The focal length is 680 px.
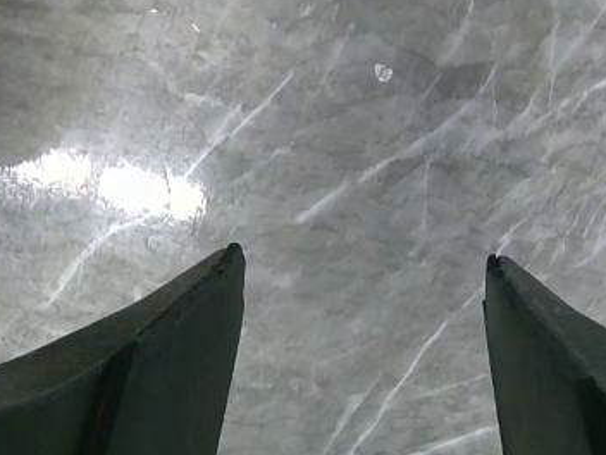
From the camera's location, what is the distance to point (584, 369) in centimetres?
8.1

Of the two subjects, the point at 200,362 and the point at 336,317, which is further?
the point at 336,317

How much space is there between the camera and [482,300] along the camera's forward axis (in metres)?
0.282

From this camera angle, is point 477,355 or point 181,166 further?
point 477,355

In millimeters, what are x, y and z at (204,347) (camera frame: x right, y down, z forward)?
(-17, 21, 124)

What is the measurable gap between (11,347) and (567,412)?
25.2cm

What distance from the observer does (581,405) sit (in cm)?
7.5

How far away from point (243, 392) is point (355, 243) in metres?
0.081

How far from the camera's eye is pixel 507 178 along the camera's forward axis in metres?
0.263

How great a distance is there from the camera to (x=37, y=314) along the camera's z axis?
27.9 cm

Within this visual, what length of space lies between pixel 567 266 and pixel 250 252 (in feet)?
0.436

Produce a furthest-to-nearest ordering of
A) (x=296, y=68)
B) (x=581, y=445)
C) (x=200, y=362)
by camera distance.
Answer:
(x=296, y=68) → (x=200, y=362) → (x=581, y=445)

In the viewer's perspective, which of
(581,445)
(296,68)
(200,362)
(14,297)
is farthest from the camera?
(14,297)

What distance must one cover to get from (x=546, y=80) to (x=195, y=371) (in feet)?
0.621

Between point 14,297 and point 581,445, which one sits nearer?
point 581,445

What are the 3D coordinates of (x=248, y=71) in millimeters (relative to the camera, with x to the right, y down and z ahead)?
(-19, -57, 246)

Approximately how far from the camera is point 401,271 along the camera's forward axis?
27.6 centimetres

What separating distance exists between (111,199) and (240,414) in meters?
0.107

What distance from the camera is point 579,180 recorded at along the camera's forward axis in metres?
0.264

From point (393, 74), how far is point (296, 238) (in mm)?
74

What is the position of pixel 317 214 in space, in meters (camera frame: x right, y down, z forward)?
(0.006, -0.005, 0.266)

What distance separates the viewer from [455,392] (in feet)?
0.979

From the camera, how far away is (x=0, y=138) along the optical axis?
25.3 cm
